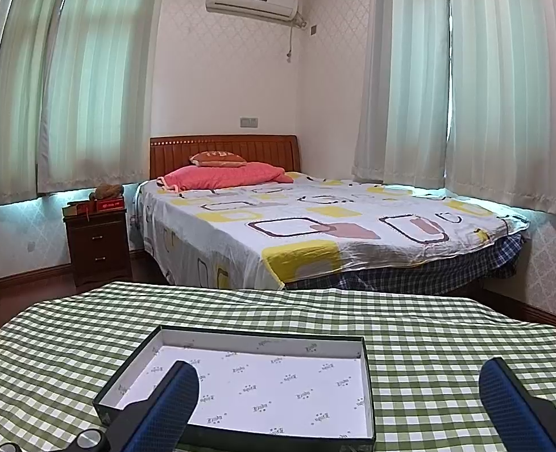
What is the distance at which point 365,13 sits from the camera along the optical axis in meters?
2.33

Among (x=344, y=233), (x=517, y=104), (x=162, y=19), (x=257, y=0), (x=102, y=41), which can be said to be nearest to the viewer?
(x=344, y=233)

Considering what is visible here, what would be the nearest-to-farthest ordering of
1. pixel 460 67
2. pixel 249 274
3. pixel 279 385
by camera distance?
pixel 279 385 → pixel 249 274 → pixel 460 67

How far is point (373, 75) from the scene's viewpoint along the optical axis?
2.17 metres

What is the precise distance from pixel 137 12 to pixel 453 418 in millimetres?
2990

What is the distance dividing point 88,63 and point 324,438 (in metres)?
2.77

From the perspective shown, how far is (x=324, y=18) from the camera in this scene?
9.000 feet

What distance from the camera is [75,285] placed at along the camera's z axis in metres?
2.09

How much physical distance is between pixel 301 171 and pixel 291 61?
1.09 m

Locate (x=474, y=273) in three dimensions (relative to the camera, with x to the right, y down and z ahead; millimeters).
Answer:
(807, 181, 1263)

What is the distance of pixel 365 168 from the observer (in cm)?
236.7

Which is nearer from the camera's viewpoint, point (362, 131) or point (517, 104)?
point (517, 104)

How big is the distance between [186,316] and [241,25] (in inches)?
114.16

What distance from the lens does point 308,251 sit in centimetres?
84.5

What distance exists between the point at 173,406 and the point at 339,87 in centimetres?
289.6

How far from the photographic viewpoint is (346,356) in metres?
0.48

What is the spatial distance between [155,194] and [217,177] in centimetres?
46.0

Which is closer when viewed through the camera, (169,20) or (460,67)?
(460,67)

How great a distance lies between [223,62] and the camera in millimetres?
2764

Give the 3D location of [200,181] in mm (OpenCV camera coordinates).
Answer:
(-521, -306, 2300)

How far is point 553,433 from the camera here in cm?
5.4

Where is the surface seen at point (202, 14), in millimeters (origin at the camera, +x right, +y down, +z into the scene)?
(-716, -1816, 2552)
